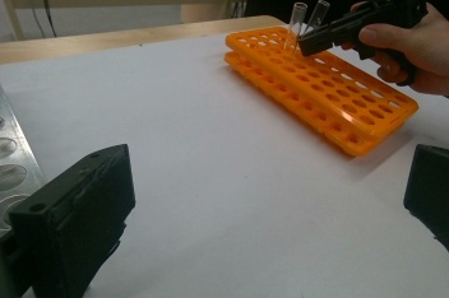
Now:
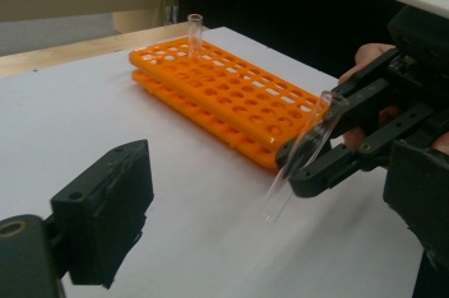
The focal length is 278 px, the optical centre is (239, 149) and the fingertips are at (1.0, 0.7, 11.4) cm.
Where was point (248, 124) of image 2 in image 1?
[342, 111]
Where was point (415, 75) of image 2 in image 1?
out of view
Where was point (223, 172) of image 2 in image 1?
[307, 157]
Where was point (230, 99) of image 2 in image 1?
[322, 87]
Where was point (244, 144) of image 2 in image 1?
[331, 131]
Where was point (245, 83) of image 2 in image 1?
[334, 74]
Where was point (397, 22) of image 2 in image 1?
out of view
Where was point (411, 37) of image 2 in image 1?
out of view
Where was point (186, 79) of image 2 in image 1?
[280, 64]
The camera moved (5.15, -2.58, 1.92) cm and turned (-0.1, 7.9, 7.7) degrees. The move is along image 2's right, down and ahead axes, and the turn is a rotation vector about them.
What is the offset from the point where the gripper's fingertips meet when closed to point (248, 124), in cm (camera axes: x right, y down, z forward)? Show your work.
In image 1: (342, 111)
Lens distortion: small
Corrected for the turn = (342, 111) rotated by (0.1, -7.9, -7.7) degrees = (295, 102)
Shift in x = 295 - 248 = 47 px
Pixels from centre = 295 - 239 = 56 px
Depth = (focal length * move right - pixels from centre * move ahead) / shift = (278 * 5.15 - 56 * 1.92) / 47 = (1431.7 - 107.52) / 47 = 1324.18 / 47 = 28.2 cm
Right of the camera = (x - centre x) * depth / focal length = (248 - 239) * 28.2 / 278 = 0.9 cm
Down from the camera = (y - centre y) * depth / focal length = (124 - 149) * 28.2 / 278 = -2.5 cm
Offset = (right, down, depth) - fingertips = (0.9, -2.5, 28.2) - (1.0, 0.7, 11.4) = (-0.1, -3.2, 16.8) cm
Between the fingers? no
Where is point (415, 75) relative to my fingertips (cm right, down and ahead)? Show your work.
In image 1: out of view, so can't triangulate
Depth ≈ 17.0 cm
Right of the camera = (x - centre x) * depth / focal length = (415 - 239) * 17.0 / 278 = 10.8 cm
Down from the camera = (y - centre y) * depth / focal length = (75 - 149) * 17.0 / 278 = -4.5 cm
Offset = (right, down, depth) - fingertips = (10.8, -4.5, 17.0) - (1.0, 0.7, 11.4) = (9.8, -5.2, 5.6) cm
Between the fingers? no
